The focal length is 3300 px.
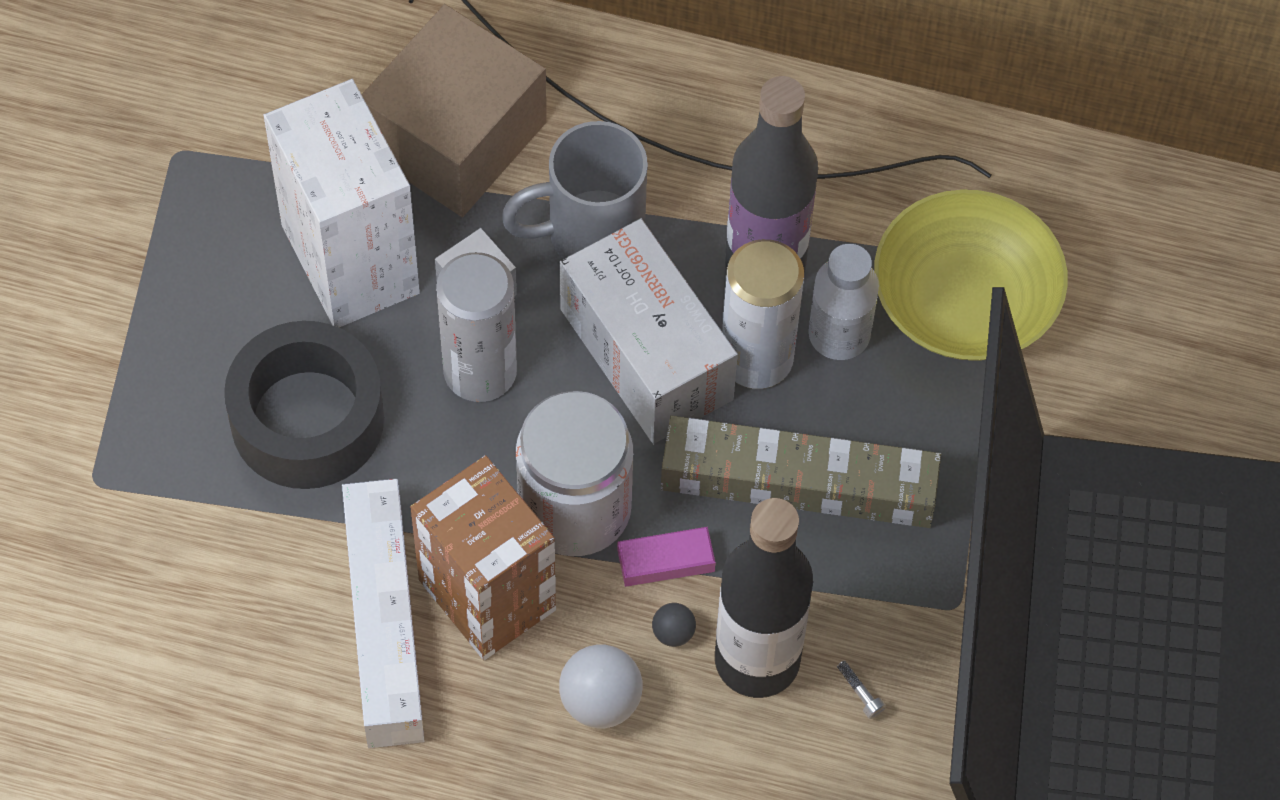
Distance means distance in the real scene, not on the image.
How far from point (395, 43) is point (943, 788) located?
71.3cm

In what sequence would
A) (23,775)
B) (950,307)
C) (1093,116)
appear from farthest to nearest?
1. (1093,116)
2. (950,307)
3. (23,775)

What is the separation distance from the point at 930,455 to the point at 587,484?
25.9cm

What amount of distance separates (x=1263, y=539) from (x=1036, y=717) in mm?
215

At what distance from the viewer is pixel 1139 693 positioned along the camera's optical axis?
226.4 centimetres

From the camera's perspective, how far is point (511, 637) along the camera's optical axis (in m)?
2.280

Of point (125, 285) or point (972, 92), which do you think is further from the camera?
point (972, 92)

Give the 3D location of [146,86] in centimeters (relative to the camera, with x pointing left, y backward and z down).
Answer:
(37.2, -248.4, -23.6)

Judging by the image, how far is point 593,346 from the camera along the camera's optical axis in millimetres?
2371

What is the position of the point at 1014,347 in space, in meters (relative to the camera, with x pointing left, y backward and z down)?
(-0.251, -2.212, -0.035)

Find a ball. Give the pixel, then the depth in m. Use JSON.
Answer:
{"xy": [673, 624], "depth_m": 2.263}

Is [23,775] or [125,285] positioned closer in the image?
[23,775]

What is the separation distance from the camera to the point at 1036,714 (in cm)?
225.7

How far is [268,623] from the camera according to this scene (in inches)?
90.18

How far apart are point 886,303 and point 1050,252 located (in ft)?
0.426

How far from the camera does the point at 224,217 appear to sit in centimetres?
243.4

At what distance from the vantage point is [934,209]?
7.919 ft

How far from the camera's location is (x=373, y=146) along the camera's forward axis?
227.9 centimetres
